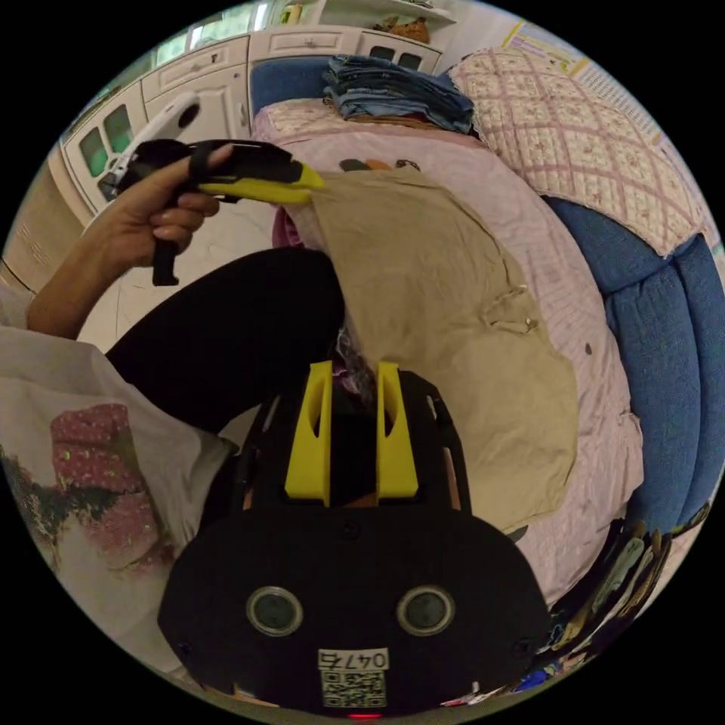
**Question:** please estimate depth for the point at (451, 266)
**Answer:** Somewhere near 26.9 centimetres.

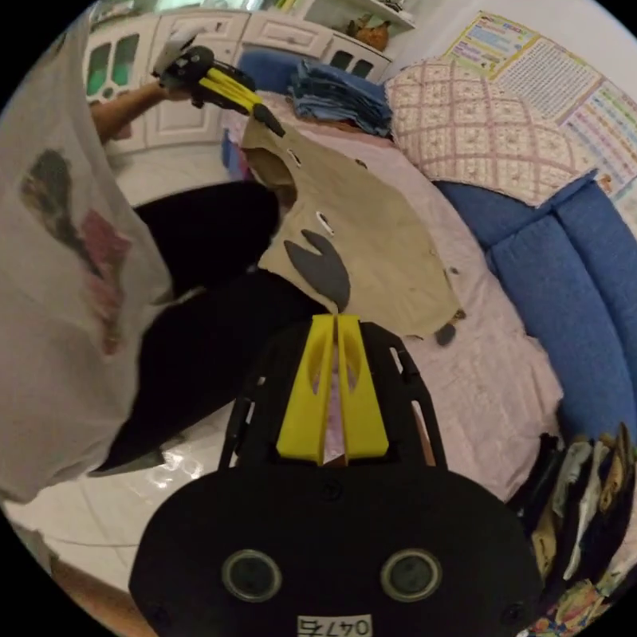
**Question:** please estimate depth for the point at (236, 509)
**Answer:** Somewhere near 4.1 centimetres.

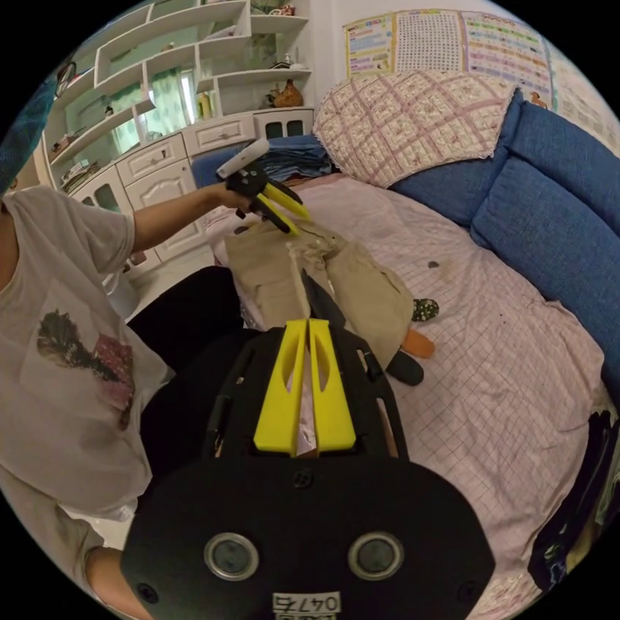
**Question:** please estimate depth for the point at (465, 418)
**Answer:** Somewhere near 24.8 centimetres.

